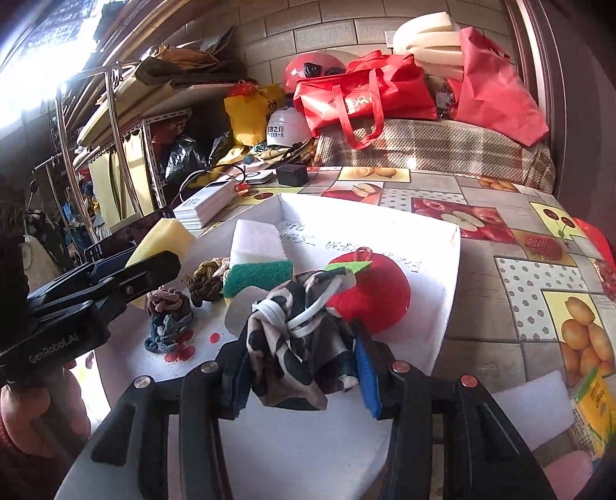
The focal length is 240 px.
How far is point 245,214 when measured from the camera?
0.988 feet

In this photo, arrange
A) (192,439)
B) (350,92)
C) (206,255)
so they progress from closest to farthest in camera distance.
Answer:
1. (192,439)
2. (206,255)
3. (350,92)

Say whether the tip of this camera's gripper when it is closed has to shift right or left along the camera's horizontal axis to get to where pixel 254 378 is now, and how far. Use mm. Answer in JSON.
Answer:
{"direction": "left", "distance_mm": 22}

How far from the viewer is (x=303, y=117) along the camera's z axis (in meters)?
0.72

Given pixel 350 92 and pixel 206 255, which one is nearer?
pixel 206 255

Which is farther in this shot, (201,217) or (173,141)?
(173,141)

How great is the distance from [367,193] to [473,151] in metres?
0.38

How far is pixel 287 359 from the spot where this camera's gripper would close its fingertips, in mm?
41

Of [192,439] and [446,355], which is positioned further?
[446,355]

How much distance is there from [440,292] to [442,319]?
55 mm

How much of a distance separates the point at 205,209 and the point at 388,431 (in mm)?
412

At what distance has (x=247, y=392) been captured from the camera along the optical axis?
0.262 feet

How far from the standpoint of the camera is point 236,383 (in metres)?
0.07

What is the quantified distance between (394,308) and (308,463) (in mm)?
115

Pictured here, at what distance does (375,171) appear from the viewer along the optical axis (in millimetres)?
488

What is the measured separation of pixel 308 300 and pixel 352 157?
0.65m

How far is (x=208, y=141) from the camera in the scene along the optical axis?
0.91m

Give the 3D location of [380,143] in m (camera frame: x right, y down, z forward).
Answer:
(0.211, -0.329, 0.582)

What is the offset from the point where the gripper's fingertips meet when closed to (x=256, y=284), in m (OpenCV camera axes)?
(-0.041, -0.017, 0.063)

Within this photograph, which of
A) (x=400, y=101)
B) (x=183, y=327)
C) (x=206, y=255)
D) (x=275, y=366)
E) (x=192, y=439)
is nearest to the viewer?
(x=192, y=439)

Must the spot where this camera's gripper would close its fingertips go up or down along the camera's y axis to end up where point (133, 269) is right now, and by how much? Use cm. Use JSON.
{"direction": "up", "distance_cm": 3.2}

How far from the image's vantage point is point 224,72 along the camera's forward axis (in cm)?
76.3

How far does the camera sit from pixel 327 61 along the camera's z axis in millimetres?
600

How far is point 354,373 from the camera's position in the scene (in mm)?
90

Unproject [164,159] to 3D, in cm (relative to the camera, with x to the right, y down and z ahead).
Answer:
(-65.2, -47.2, 88.6)

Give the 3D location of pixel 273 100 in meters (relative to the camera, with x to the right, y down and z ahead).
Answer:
(-0.125, -0.635, 0.780)

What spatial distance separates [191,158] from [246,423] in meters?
1.00
